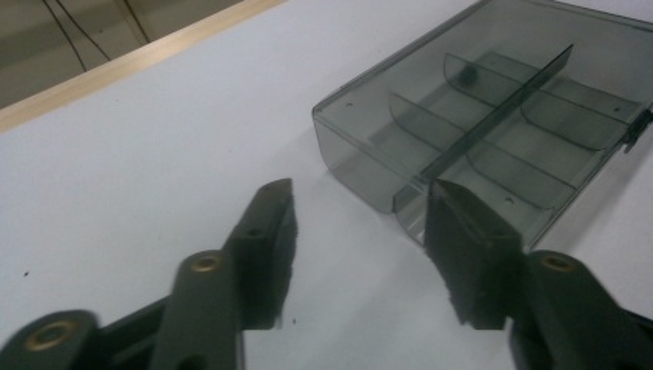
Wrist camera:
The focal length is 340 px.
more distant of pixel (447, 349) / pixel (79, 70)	pixel (79, 70)
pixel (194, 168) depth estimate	0.23 m
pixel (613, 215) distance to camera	0.17 m
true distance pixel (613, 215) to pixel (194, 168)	0.25 m
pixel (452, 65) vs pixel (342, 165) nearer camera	pixel (342, 165)
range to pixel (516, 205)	0.18 m
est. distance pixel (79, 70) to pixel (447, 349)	1.49 m
